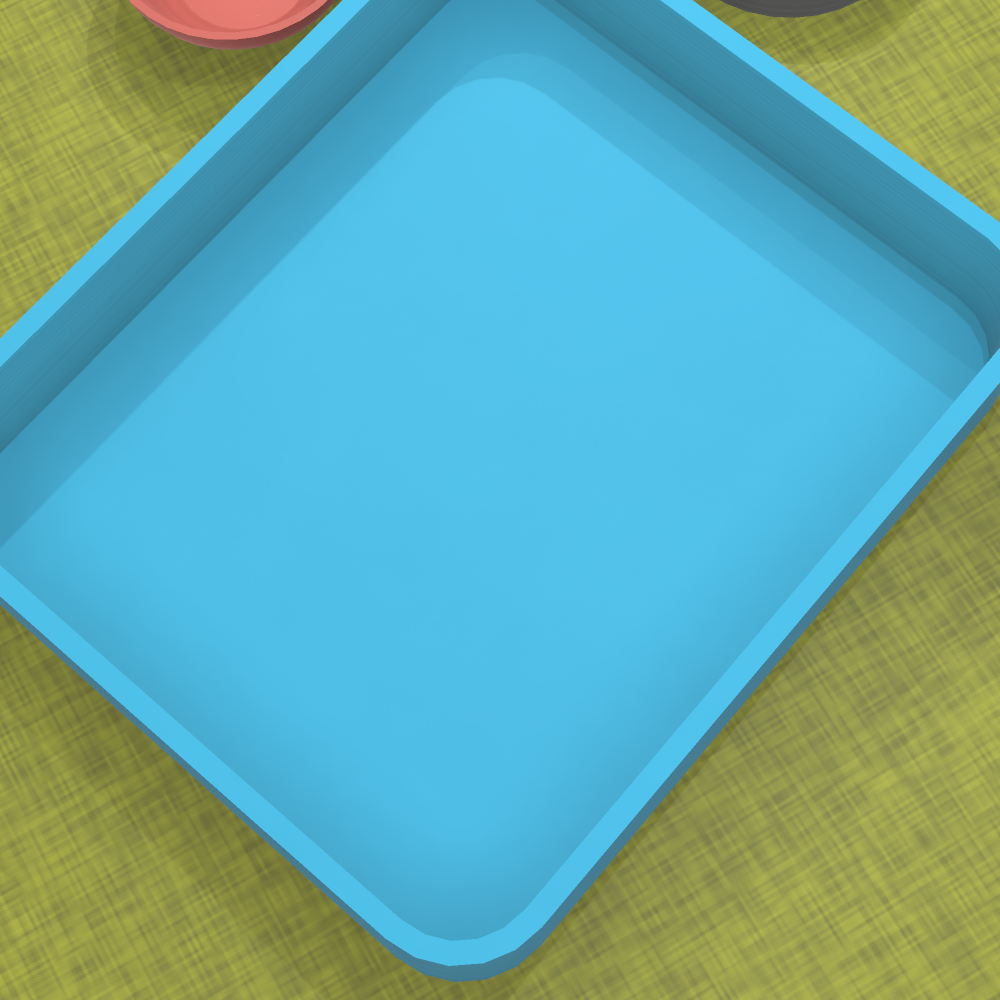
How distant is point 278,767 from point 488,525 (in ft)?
0.361

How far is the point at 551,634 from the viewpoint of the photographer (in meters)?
0.692

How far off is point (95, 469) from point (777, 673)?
0.248m

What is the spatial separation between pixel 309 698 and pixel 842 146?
0.265m

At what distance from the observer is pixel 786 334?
726mm

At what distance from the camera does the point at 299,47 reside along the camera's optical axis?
710 mm

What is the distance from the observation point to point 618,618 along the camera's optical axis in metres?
0.693

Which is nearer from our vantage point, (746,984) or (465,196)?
(746,984)

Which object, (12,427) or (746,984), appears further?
(12,427)

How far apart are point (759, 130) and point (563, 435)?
135 millimetres

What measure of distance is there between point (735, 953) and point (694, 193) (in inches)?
10.77

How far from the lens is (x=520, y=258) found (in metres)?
0.737

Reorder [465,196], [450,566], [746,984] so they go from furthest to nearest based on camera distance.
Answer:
[465,196]
[450,566]
[746,984]

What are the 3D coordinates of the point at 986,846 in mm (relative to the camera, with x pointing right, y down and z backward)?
(161, 115, -671)

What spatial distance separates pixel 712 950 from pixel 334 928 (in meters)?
0.124

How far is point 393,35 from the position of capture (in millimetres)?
751

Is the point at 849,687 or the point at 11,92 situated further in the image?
the point at 11,92

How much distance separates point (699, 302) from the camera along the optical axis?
2.397ft

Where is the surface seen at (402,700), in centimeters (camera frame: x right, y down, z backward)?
(-3.3, 6.8, -68.5)

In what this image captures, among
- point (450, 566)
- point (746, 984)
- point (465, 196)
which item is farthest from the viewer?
point (465, 196)

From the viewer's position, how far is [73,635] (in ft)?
2.108

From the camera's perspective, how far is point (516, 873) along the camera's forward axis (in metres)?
0.666

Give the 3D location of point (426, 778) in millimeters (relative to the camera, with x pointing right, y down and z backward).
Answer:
(-25, 93, -676)
